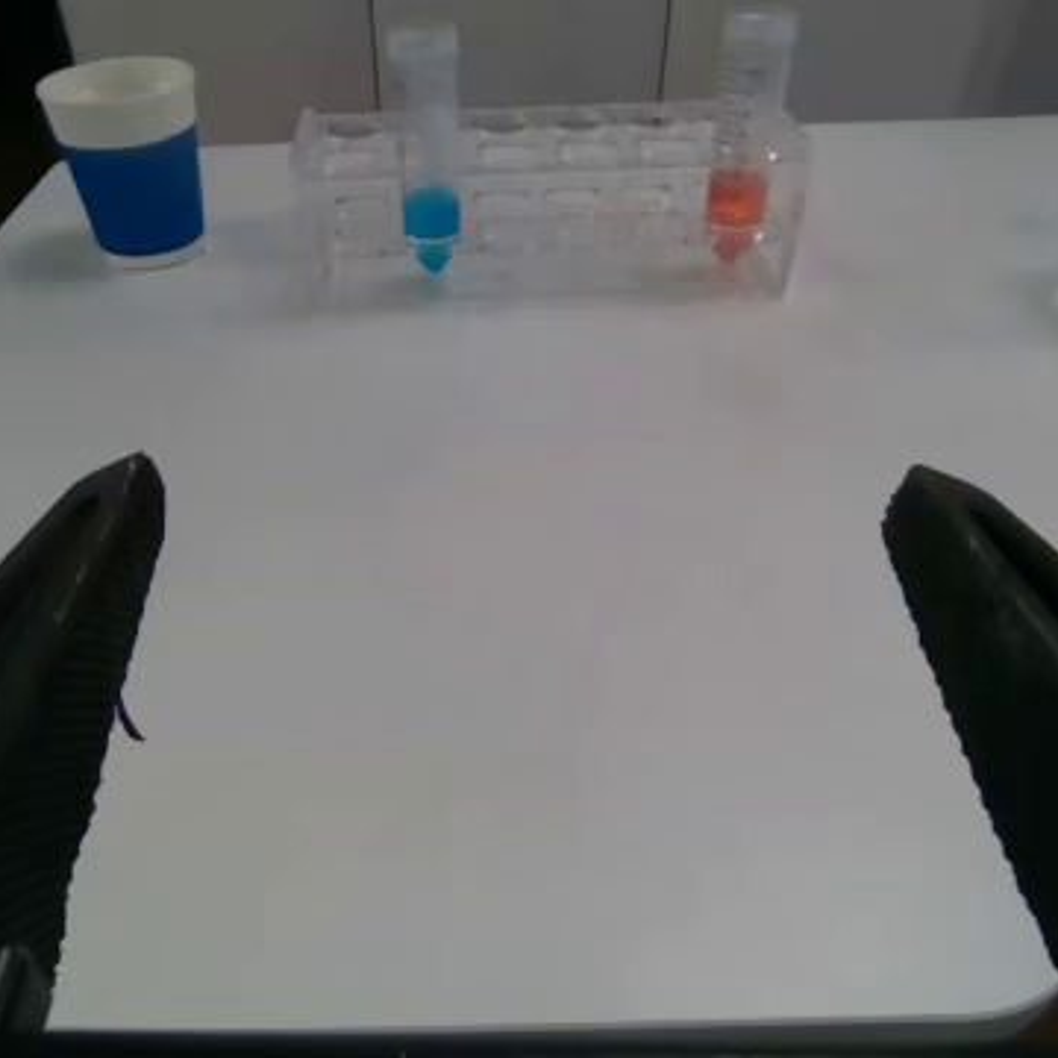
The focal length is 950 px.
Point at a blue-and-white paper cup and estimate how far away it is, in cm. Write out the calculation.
Pixel: (116, 101)
Endpoints: (113, 61), (128, 266)
Apparent size = sqrt((128 - 113)**2 + (266 - 61)**2) = 206 px
True size ~ 10.6 cm
Depth = focal length * true size / apparent size = 950 * 10.6 / 206 = 48.9 cm
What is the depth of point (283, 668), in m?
0.298
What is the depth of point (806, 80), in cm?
116.9
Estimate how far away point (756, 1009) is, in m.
0.215
